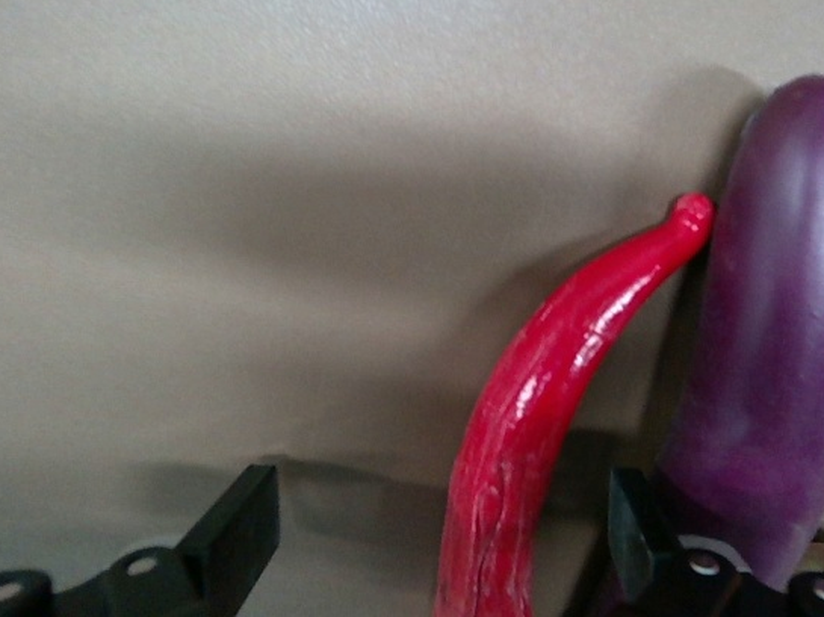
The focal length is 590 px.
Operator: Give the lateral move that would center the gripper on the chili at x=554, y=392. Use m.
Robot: 0.027 m right
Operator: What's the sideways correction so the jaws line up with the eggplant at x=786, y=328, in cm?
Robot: 7.4 cm right
